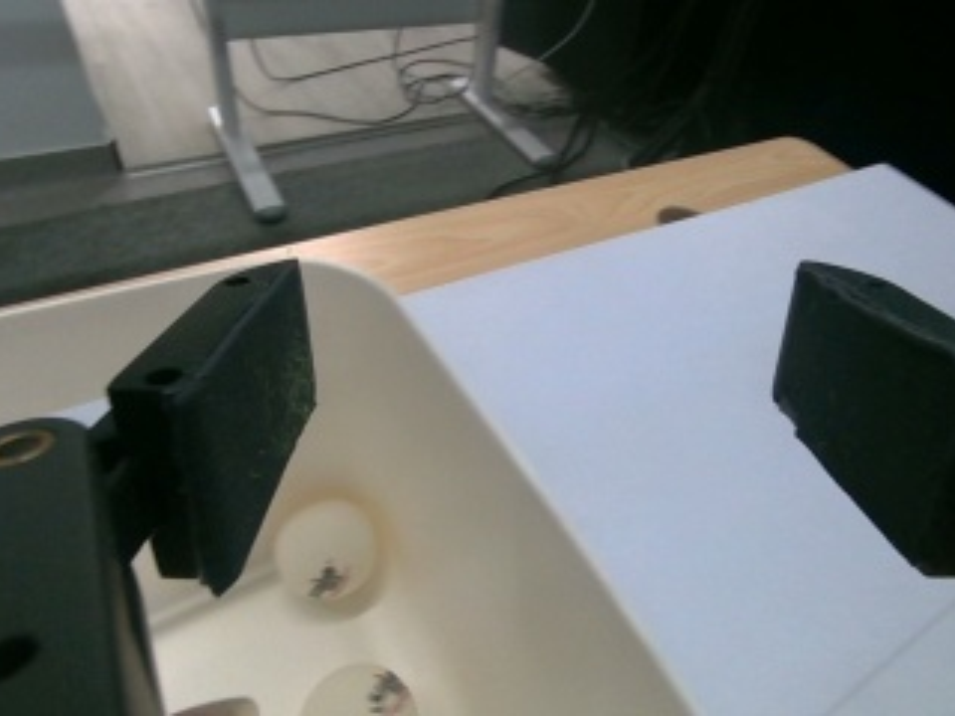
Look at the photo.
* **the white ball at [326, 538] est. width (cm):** 4
